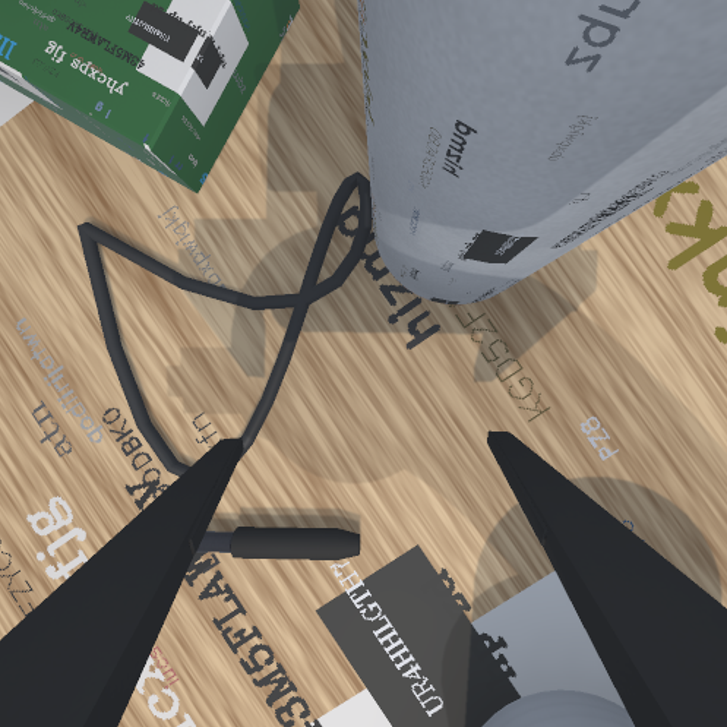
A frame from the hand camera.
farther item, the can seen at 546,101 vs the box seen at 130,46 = The box
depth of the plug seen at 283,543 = 4.7 inches
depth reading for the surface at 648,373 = 4.8 inches
